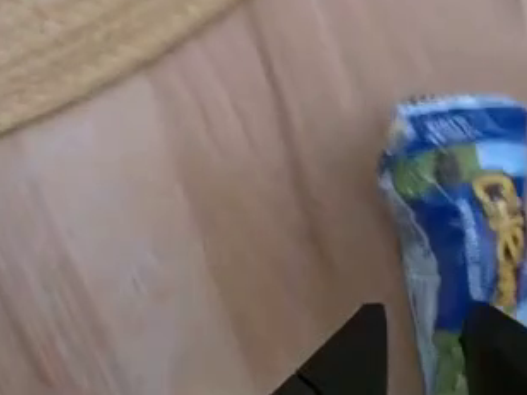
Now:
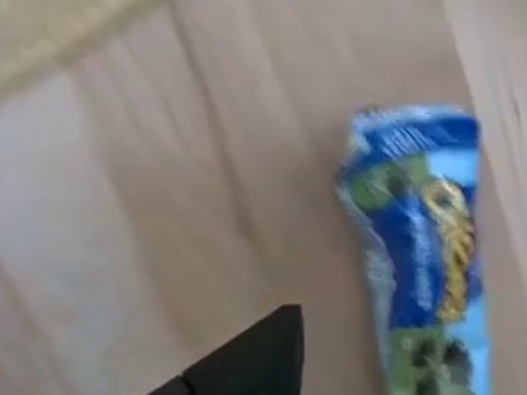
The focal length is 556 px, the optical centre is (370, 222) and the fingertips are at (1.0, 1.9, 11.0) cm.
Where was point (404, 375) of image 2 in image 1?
[452, 383]
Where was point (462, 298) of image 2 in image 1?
[513, 298]
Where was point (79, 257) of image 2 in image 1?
[149, 264]
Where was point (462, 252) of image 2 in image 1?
[512, 246]
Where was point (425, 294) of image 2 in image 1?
[476, 295]
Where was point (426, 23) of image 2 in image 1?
[506, 36]
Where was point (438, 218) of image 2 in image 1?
[489, 209]
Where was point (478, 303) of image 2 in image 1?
out of view
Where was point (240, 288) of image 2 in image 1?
[301, 297]
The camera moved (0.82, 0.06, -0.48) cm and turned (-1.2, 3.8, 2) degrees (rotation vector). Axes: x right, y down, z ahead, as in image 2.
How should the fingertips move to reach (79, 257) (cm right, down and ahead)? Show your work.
Match in image 1: (149, 264)
Lens distortion: small
Corrected for the turn = (149, 264) rotated by (1.2, -3.8, -2) degrees = (107, 262)
Disparity in x = 107 − 79 = 28 px
Pixels from centre = 107 − 370 = -263 px
Depth = (focal length × move right − pixels from centre × move ahead) ÷ disparity = (556 × 0.82 − (-263) × (-0.48)) ÷ 28 = (455.92 − 126.24) ÷ 28 = 329.68 ÷ 28 = 11.8 cm
Right of the camera = (x − centre x) × depth ÷ focal length = (79 − 370) × 11.8 ÷ 556 = -6.2 cm
Down from the camera = (y − centre y) × depth ÷ focal length = (257 − 222) × 11.8 ÷ 556 = 0.7 cm
From the fingertips = (right, down, depth) − fingertips = (-6.2, 0.7, 11.8) − (1.0, 1.9, 11.0) = (-7.2, -1.2, 0.8) cm
Between the fingers? no
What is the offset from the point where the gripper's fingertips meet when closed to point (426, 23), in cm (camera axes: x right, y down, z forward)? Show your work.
Match in image 1: (506, 36)
Lens distortion: small
Corrected for the turn = (506, 36) rotated by (1.2, -3.8, -2) degrees = (462, 22)
Disparity in x = 462 − 426 = 36 px
Pixels from centre = 462 − 370 = 92 px
Depth = (focal length × move right − pixels from centre × move ahead) ÷ disparity = (556 × 0.82 − 92 × (-0.48)) ÷ 36 = (455.92 − (-44.16)) ÷ 36 = 500.08 ÷ 36 = 13.9 cm
Right of the camera = (x − centre x) × depth ÷ focal length = (426 − 370) × 13.9 ÷ 556 = 1.4 cm
Down from the camera = (y − centre y) × depth ÷ focal length = (23 − 222) × 13.9 ÷ 556 = -5.0 cm
From the fingertips = (right, down, depth) − fingertips = (1.4, -5.0, 13.9) − (1.0, 1.9, 11.0) = (0.4, -6.9, 2.9) cm
Between the fingers? no
